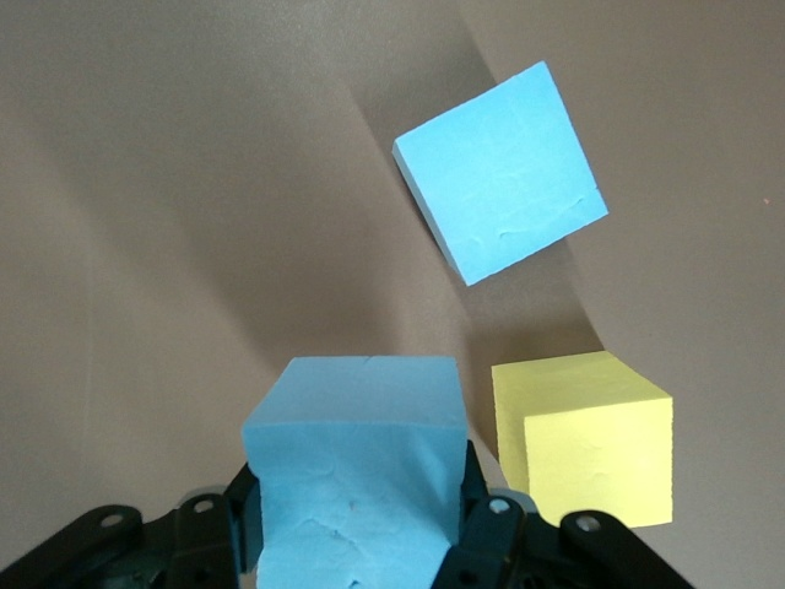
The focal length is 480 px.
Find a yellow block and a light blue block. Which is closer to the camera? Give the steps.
Yellow block: pixel (584, 426), depth: about 19.4 cm
Light blue block: pixel (497, 172), depth: about 17.3 cm
Depths: 17.3 < 19.4
Answer: light blue block
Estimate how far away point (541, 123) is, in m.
0.17
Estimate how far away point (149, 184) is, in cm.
22.7
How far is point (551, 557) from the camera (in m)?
0.10
